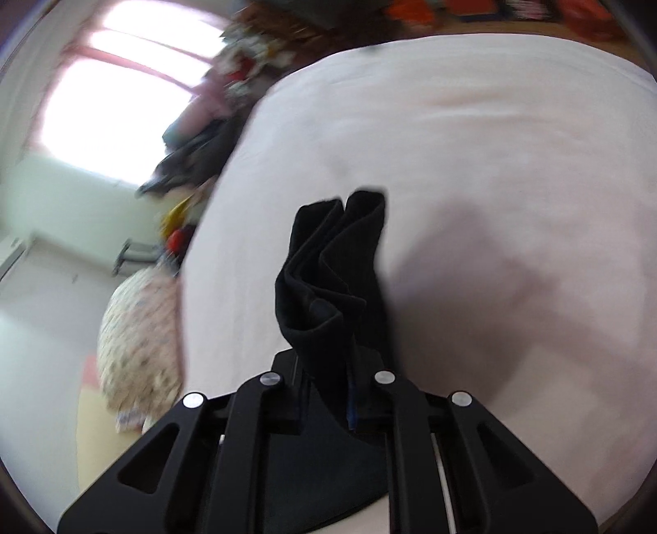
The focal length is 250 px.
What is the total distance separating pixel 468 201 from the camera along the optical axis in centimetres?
15.8

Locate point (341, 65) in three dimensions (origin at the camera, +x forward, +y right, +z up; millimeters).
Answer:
(377, 29, 396)

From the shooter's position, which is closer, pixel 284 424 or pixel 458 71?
pixel 284 424

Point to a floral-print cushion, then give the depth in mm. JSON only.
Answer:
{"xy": [140, 349], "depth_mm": 707}

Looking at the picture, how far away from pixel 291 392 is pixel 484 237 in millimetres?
149

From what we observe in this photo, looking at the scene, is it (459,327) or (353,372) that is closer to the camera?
(353,372)

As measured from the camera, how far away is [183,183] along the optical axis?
52.09 inches

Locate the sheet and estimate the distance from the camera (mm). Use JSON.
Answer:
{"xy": [493, 164], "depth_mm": 146}

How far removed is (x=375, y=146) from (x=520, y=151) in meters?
0.157

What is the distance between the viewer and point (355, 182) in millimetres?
263

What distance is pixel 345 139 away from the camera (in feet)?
0.984

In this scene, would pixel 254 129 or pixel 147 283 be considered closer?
pixel 254 129

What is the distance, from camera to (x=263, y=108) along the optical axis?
77.6cm

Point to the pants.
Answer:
[337,271]

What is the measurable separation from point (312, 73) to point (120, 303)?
47.77 inches

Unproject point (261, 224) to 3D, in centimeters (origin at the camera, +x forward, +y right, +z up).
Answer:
(45.0, -12.1, 8.1)

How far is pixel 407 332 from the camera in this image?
173 millimetres

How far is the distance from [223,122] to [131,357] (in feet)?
4.527

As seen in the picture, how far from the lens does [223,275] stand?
58.2 cm

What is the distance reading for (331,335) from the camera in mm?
83
